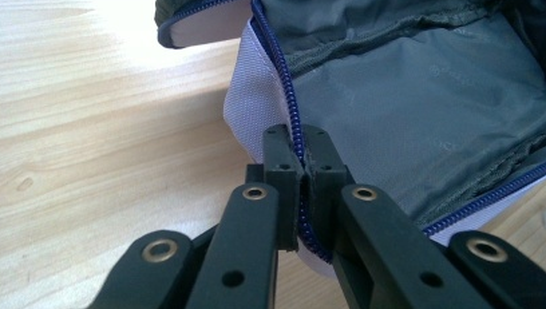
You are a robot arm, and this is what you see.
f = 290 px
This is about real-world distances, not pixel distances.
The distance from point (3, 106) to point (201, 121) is 134 millimetres.
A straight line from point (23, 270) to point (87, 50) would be 175 millimetres long.
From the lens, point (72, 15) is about 260 millimetres away.
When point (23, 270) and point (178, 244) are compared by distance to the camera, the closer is point (178, 244).
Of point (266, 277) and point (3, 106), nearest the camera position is point (266, 277).
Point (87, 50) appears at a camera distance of 243 millimetres.
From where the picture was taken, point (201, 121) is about 228 millimetres away.
